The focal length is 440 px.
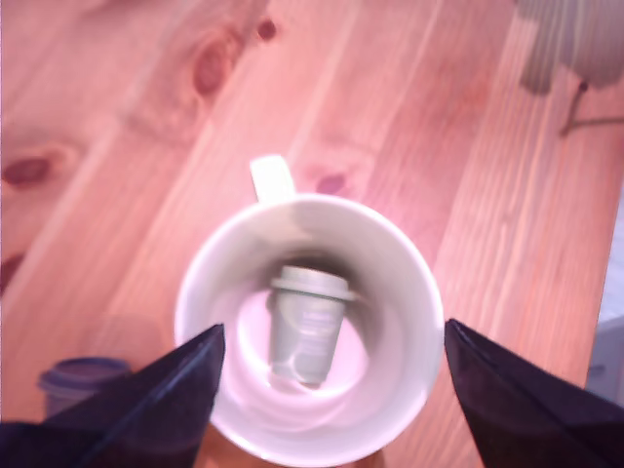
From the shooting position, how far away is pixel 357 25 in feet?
0.862

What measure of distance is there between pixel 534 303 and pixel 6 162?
0.275 metres

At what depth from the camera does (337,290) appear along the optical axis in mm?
177

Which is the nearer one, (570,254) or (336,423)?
(336,423)

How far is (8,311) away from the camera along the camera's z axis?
0.202 metres

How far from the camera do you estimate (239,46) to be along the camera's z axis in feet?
0.828

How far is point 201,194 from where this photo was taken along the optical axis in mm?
226

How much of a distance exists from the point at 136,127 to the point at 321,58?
110mm

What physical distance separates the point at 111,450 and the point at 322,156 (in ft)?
0.607

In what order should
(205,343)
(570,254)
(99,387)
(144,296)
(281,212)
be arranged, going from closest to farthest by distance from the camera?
(205,343) < (281,212) < (99,387) < (144,296) < (570,254)

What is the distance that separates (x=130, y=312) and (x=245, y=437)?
10.9cm

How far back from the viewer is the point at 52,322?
0.203 m

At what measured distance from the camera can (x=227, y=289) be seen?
169 millimetres

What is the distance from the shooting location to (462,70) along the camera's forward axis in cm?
25.9

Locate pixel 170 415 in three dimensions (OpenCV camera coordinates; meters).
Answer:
(-0.031, 0.038, 0.094)

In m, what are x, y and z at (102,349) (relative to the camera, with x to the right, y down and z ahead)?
(-0.096, 0.051, 0.201)

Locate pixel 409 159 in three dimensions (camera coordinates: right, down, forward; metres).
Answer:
(0.051, -0.043, 0.240)

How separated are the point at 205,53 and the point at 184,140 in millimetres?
56

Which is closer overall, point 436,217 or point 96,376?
point 96,376

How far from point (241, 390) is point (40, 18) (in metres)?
0.236

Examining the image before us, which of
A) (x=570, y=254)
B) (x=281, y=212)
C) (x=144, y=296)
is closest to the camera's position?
(x=281, y=212)

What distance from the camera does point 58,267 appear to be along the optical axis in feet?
0.688
